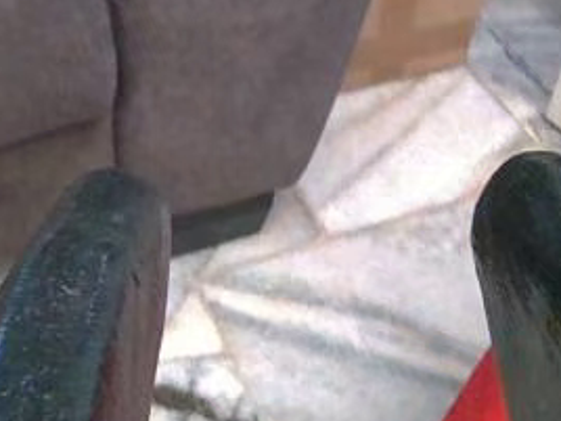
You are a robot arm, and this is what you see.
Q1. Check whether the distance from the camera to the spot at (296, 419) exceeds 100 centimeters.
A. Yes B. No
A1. B. No

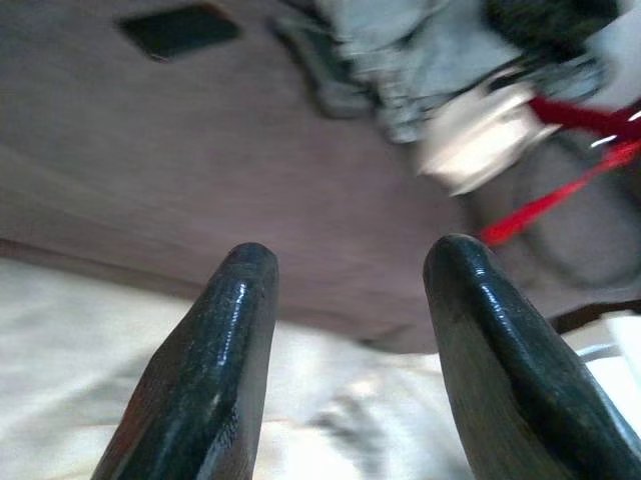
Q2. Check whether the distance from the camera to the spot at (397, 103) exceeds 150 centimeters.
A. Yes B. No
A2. B. No

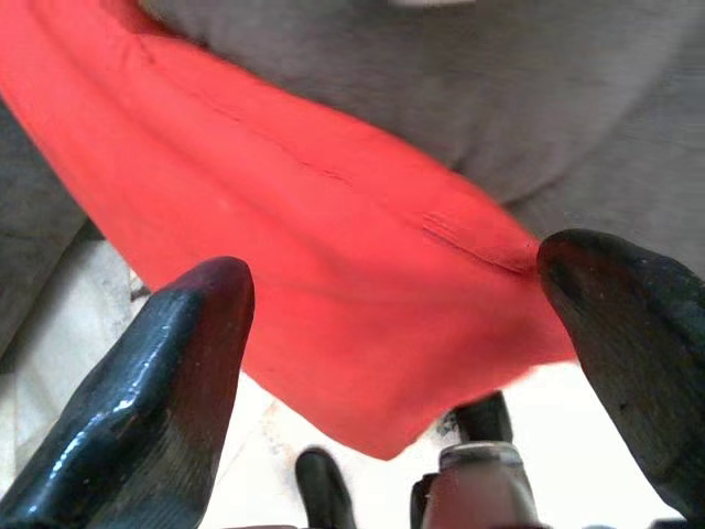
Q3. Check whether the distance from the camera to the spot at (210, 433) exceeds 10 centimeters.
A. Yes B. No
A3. B. No

